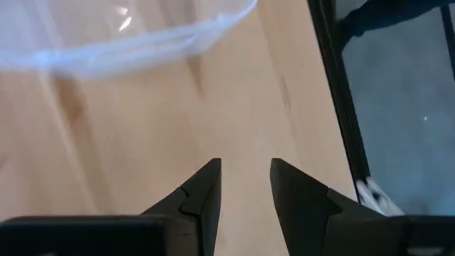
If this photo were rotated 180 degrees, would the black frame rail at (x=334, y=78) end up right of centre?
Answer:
no
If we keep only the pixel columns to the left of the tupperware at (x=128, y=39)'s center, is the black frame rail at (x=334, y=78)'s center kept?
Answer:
no
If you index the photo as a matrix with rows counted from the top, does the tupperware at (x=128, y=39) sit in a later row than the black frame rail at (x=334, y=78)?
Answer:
no
